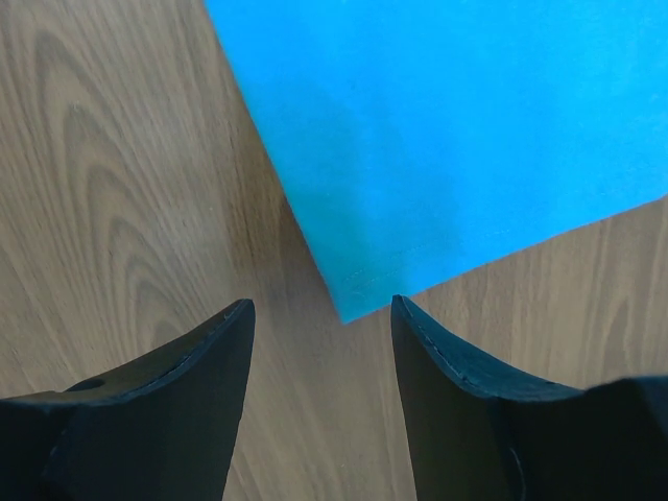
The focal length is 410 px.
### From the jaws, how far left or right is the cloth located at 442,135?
right: 45 millimetres

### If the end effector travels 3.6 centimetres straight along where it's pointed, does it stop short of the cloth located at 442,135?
yes

